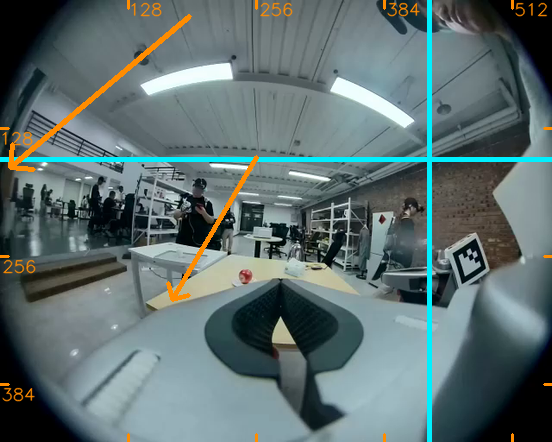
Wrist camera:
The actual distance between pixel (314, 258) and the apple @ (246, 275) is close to 398cm.
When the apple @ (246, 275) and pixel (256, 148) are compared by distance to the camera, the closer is the apple @ (246, 275).
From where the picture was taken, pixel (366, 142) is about 210cm away.
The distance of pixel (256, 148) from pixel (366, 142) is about 244cm.
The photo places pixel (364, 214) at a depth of 332cm.
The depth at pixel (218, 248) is 281cm.
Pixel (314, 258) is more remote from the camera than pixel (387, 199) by 168cm.
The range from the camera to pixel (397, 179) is 229cm.
